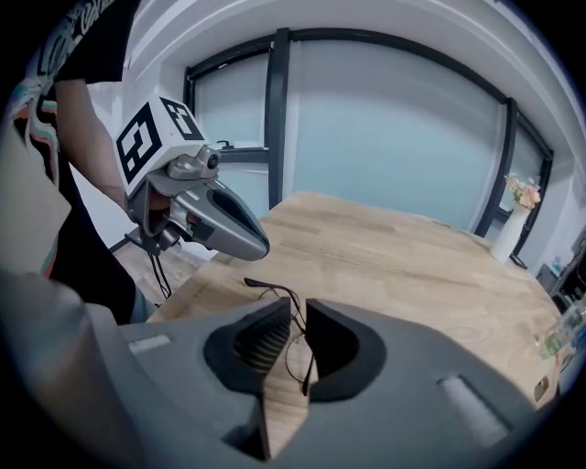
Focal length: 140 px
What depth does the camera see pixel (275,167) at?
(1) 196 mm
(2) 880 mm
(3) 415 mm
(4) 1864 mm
2
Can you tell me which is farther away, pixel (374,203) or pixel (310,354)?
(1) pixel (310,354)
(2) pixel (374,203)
2
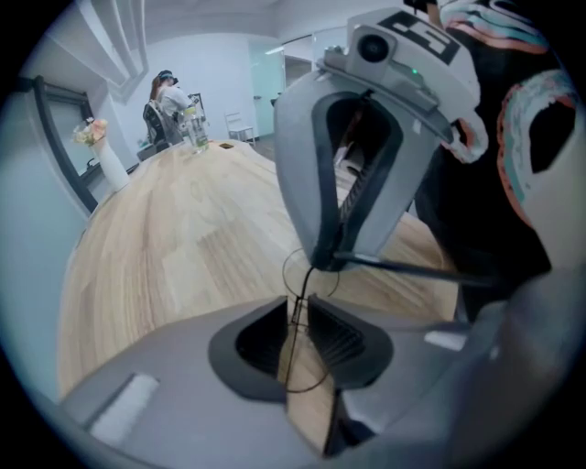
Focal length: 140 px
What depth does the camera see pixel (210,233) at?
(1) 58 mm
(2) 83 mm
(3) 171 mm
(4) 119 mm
3
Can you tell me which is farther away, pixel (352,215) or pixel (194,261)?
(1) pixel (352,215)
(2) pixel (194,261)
2
